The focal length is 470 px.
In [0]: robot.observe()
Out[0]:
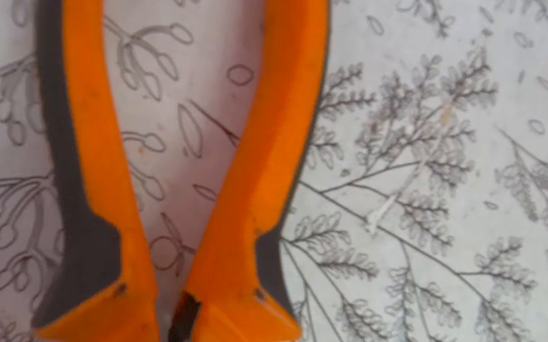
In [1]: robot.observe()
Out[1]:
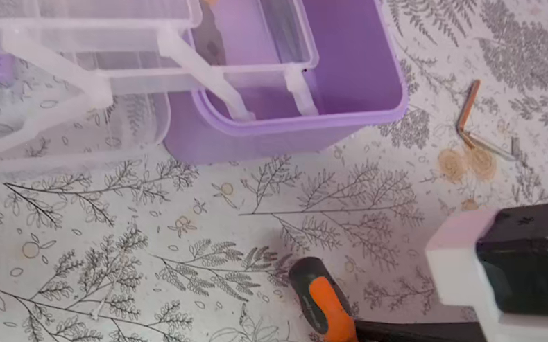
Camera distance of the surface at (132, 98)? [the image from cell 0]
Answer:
The camera is 9.6cm from the surface at (132, 98).
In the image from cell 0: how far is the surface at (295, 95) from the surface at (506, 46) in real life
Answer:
Roughly 8.4cm.
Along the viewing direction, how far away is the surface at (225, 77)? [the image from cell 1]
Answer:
I'd say 23.7cm.
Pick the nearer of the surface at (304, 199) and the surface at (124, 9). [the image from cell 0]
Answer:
The surface at (124, 9).
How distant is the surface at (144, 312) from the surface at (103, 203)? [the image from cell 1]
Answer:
Best guess: 6.7cm.
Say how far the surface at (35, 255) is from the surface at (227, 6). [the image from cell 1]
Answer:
~22.3cm
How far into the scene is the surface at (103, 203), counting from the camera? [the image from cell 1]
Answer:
It's 27.0cm away.
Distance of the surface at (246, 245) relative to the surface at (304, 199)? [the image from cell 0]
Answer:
That's roughly 3.5cm.
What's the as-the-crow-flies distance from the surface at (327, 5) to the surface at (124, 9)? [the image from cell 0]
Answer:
I get 4.2cm.
